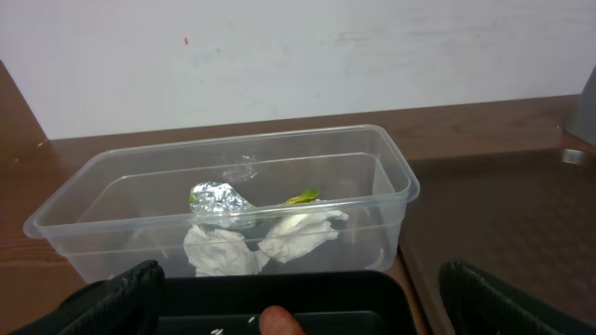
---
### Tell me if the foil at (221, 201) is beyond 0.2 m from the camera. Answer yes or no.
Yes

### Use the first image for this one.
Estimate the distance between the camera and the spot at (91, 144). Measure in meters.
0.602 m

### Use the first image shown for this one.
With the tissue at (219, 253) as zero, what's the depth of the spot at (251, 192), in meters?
0.106 m

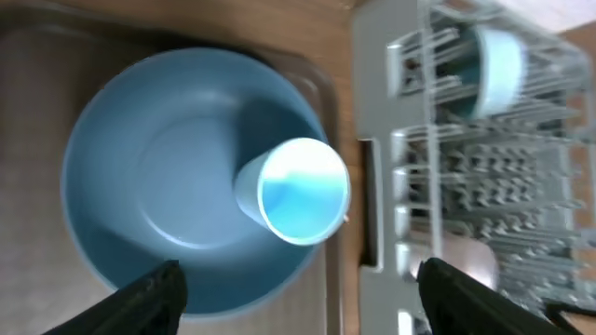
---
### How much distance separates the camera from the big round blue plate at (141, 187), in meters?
0.239 m

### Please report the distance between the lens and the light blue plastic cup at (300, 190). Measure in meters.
0.269 m

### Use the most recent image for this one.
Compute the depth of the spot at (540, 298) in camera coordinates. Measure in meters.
0.533 m

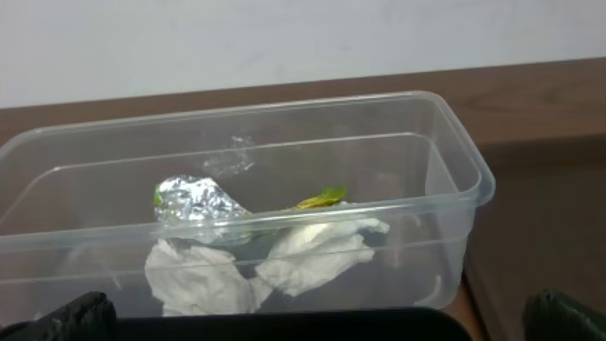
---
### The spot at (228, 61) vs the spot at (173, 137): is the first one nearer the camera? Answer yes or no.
No

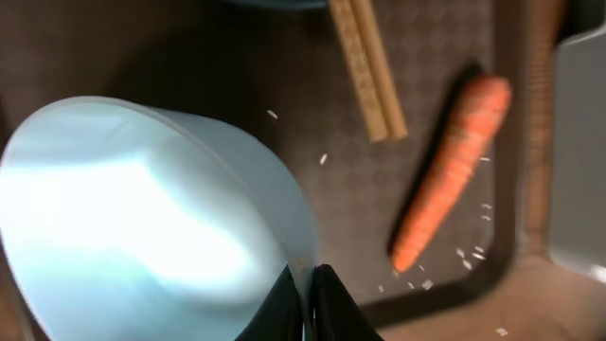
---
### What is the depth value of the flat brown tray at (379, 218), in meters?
0.197 m

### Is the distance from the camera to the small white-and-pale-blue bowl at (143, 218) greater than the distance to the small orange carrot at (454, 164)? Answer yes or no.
No

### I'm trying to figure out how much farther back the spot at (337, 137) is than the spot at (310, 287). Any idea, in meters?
0.098 m

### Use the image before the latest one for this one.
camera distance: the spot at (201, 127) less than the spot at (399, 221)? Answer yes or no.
No

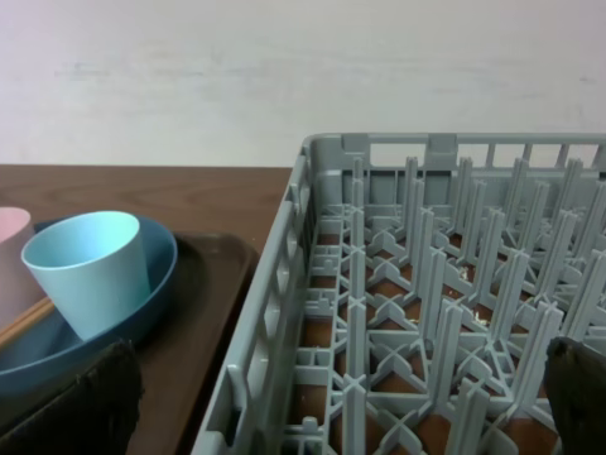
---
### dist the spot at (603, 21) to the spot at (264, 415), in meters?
0.580 m

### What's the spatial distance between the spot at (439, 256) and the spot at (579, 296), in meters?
0.108 m

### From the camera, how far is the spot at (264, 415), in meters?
0.214 m

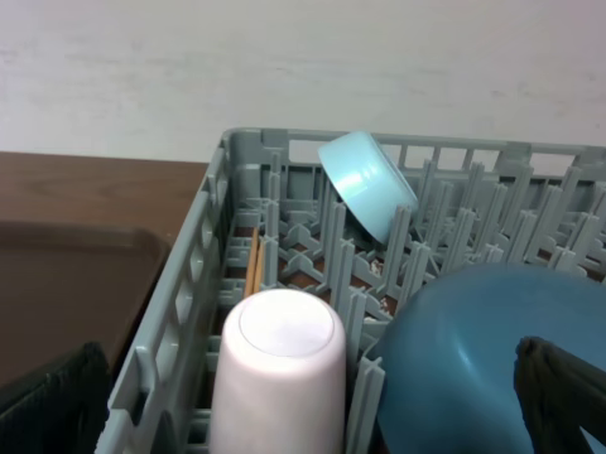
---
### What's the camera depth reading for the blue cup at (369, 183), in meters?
0.356 m

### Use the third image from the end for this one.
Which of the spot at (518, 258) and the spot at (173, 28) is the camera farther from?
The spot at (518, 258)

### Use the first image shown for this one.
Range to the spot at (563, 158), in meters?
0.412 m

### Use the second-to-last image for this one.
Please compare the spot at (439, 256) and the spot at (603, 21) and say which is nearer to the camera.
The spot at (439, 256)

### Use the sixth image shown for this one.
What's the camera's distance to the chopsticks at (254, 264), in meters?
0.371 m

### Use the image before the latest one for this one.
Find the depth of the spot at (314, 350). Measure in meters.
0.308 m

